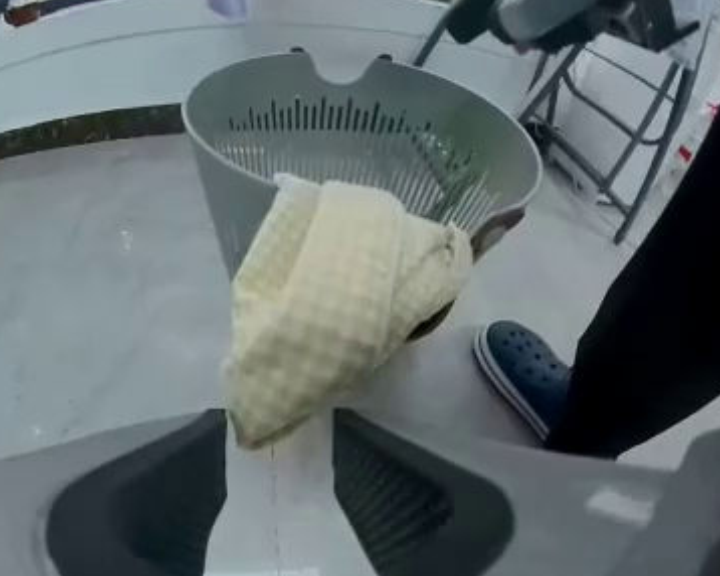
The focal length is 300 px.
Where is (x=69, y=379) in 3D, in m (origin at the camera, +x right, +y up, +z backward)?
(-0.394, -0.141, -0.296)

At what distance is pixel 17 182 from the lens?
0.47m

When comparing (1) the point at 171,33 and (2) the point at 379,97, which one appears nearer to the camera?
(2) the point at 379,97

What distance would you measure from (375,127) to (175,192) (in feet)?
1.45

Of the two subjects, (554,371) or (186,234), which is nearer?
(554,371)

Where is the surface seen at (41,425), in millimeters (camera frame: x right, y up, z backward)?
(-405, -200, -247)

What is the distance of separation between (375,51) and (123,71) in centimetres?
66.2

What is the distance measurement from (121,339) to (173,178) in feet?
1.36

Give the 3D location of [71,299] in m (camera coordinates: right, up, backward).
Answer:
(-0.467, -0.028, -0.359)

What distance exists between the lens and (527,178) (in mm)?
252

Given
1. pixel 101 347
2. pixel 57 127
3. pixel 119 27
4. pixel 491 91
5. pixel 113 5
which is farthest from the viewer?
pixel 491 91

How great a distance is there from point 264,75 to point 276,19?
0.43m

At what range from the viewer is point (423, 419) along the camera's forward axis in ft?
1.31

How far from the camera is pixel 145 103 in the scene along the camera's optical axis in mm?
592

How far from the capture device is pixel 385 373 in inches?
16.81

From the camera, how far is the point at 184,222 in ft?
1.67

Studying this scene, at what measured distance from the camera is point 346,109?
1.344 ft

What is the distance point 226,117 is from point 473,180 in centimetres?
30.1

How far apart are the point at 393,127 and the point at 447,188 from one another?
0.12 meters

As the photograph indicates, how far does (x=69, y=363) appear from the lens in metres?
0.31

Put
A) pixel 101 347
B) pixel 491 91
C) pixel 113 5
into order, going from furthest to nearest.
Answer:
1. pixel 491 91
2. pixel 113 5
3. pixel 101 347

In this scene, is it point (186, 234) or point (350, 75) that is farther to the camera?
point (350, 75)

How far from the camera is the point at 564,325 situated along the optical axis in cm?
55.9
